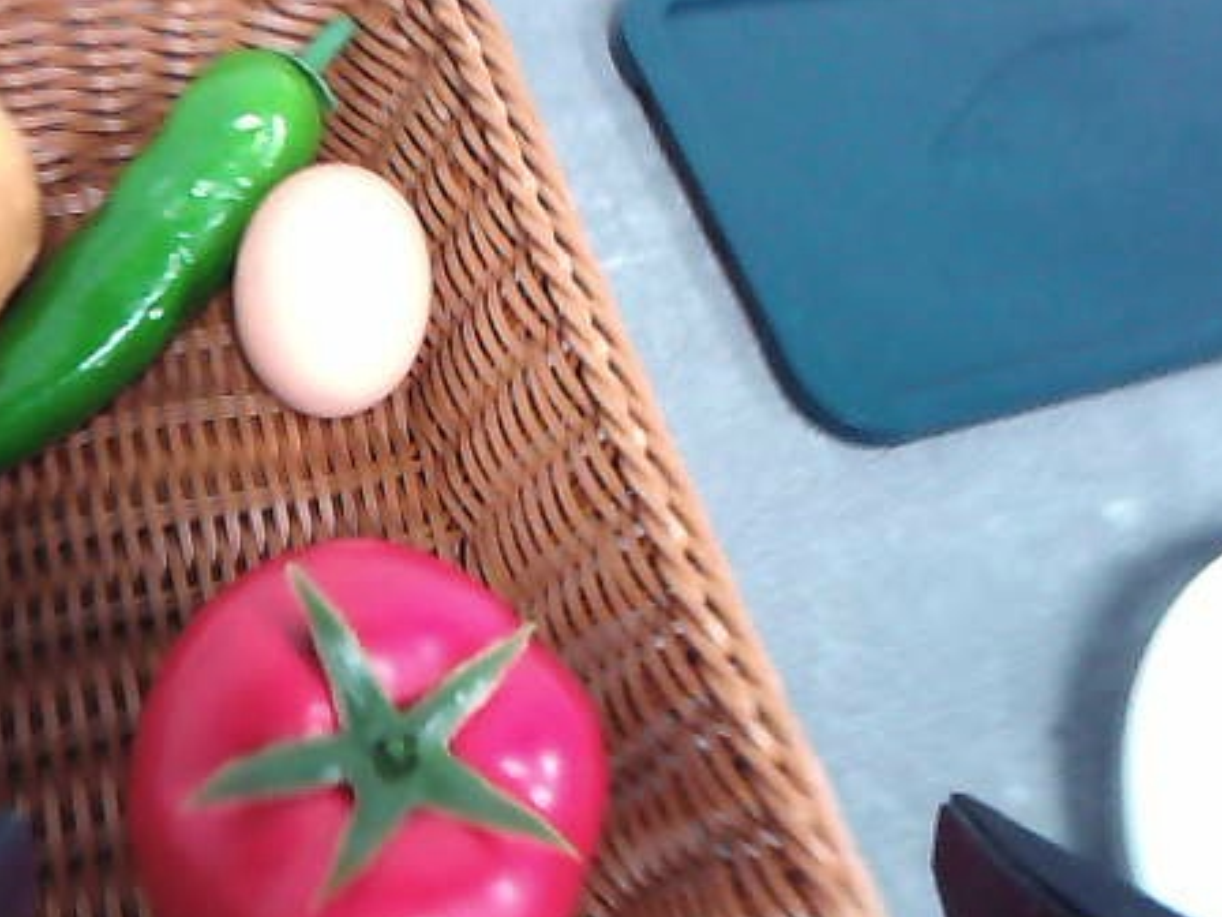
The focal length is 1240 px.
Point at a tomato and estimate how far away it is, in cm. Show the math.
Location: (364, 836)
Opposite edges: (143, 721), (586, 868)
Size in pixels = √((586 - 143)² + (868 - 721)²) = 467 px
Actual size ≈ 7.6 cm
Distance from the camera = focal length × actual size / size in pixels = 1240 × 7.6 / 467 = 20.2 cm
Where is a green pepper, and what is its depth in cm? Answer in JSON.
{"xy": [151, 257], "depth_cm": 27.7}
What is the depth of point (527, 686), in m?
0.203
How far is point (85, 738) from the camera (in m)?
0.256
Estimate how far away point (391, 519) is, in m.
0.288
